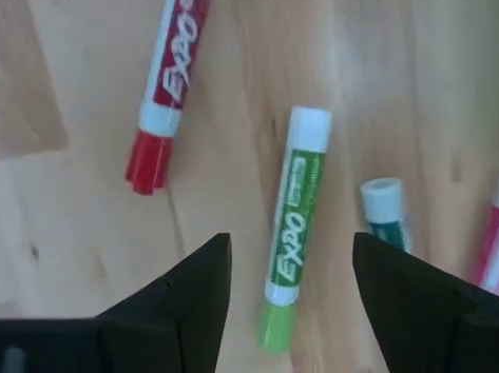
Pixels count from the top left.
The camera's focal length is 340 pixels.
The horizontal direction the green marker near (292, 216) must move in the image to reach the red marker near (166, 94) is left.
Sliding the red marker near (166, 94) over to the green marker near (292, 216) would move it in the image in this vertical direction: down.
